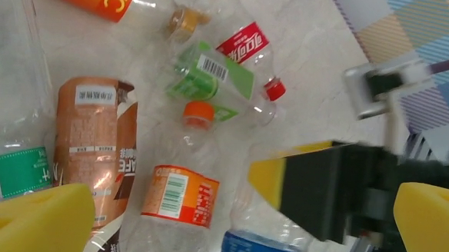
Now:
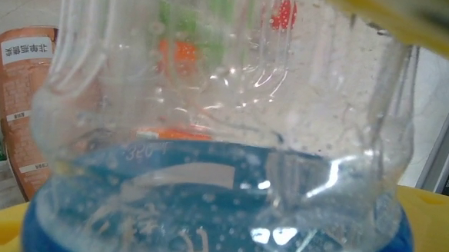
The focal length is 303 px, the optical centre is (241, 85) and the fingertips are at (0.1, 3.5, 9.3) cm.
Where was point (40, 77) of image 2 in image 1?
[104, 120]
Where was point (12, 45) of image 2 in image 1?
[86, 90]
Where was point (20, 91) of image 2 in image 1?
[86, 129]
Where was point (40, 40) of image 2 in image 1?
[108, 89]
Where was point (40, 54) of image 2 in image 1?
[106, 101]
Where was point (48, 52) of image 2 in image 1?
[113, 100]
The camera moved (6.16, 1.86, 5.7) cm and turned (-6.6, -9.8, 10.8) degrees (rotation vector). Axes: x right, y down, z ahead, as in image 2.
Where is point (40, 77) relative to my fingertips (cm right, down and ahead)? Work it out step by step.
Same point in image 1: (104, 120)
Lens distortion: small
Without the rotation = (104, 120) rotated by (6.6, 9.8, -10.8) degrees = (168, 103)
Parallax in x = 168 - 40 = 128 px
Pixels from centre = 168 - 241 = -73 px
Depth = (focal length · move right - pixels from centre · move ahead) / parallax = (303 · 6.16 - (-73) · 5.7) / 128 = (1866.48 - (-416.1)) / 128 = 2282.58 / 128 = 17.8 cm
Right of the camera = (x - centre x) · depth / focal length = (40 - 241) · 17.8 / 303 = -11.8 cm
Down from the camera = (y - centre y) · depth / focal length = (77 - 85) · 17.8 / 303 = -0.5 cm
From the fingertips = (right, down, depth) - fingertips = (-11.8, -0.5, 17.8) - (0.1, 3.5, 9.3) = (-11.9, -4.0, 8.5) cm
Between the fingers? no
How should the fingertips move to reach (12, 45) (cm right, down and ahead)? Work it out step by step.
Same point in image 1: (86, 90)
Lens distortion: small
Without the rotation = (86, 90) rotated by (6.6, 9.8, -10.8) degrees = (147, 78)
Parallax in x = 147 - 12 = 135 px
Pixels from centre = 147 - 241 = -94 px
Depth = (focal length · move right - pixels from centre · move ahead) / parallax = (303 · 6.16 - (-94) · 5.7) / 135 = (1866.48 - (-535.8)) / 135 = 2402.28 / 135 = 17.8 cm
Right of the camera ≈ -13.6 cm
Down from the camera ≈ -2.4 cm
From the fingertips = (right, down, depth) - fingertips = (-13.6, -2.4, 17.8) - (0.1, 3.5, 9.3) = (-13.7, -5.9, 8.5) cm
Between the fingers? no
